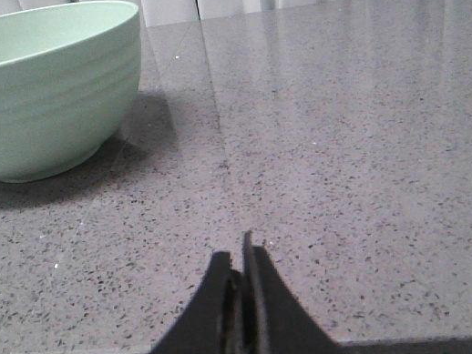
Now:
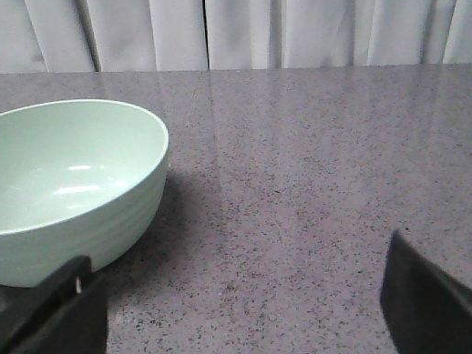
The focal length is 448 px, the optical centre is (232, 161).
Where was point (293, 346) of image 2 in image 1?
[296, 202]
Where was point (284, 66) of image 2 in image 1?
[278, 7]
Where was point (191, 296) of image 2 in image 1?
[179, 177]
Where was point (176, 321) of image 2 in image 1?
[161, 198]
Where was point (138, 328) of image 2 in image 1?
[117, 208]
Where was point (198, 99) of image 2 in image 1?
[188, 40]
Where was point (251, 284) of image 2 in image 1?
[245, 161]
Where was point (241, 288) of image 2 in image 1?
[235, 165]
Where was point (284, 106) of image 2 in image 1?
[279, 33]
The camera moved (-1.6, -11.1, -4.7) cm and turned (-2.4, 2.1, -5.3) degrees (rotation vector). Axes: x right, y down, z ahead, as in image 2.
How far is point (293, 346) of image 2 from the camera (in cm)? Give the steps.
In image 1: (296, 202)
Lens distortion: small
With the camera's turn undone = (296, 202) rotated by (2.4, -2.1, 5.3) degrees = (276, 188)
Parallax in y = 188 - 346 = -158 px
Pixels from centre = 188 - 161 = 27 px
Depth = (focal length * move down - pixels from centre * move ahead) / parallax = (448 * (-11.1) - 27 * (-4.7)) / (-158) = (-4972.8 - (-126.9)) / (-158) = -4845.9 / (-158) = 30.7 cm
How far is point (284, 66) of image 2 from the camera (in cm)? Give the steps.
In image 1: (278, 7)
Lens distortion: small
With the camera's turn undone = (278, 7) rotated by (2.4, -2.1, 5.3) degrees = (277, -9)
Parallax in y = -9 - 66 = -75 px
Pixels from centre = -9 - 161 = -170 px
Depth = (focal length * move down - pixels from centre * move ahead) / parallax = (448 * (-11.1) - (-170) * (-4.7)) / (-75) = (-4972.8 - 799) / (-75) = -5771.8 / (-75) = 77.0 cm
